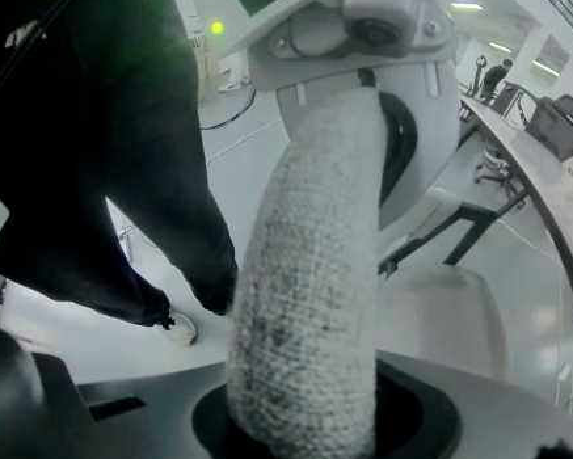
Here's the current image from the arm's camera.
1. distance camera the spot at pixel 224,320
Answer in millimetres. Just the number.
856
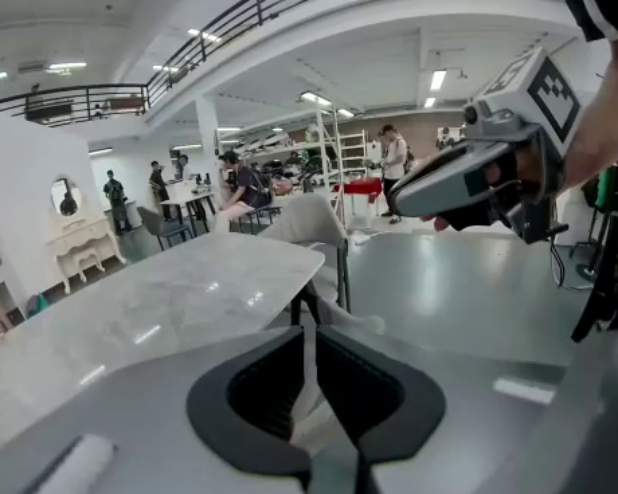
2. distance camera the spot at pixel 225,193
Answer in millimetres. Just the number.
2714
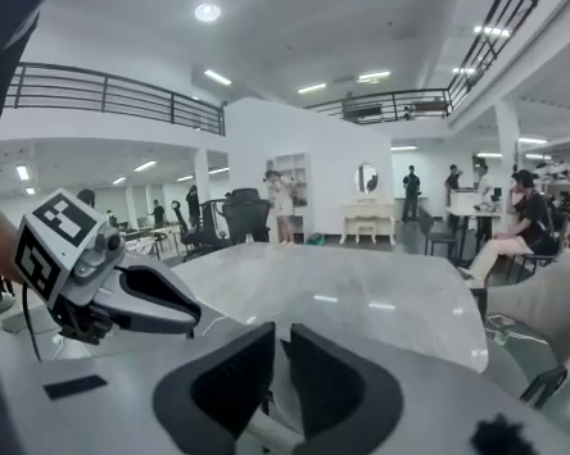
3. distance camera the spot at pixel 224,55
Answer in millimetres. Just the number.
4307
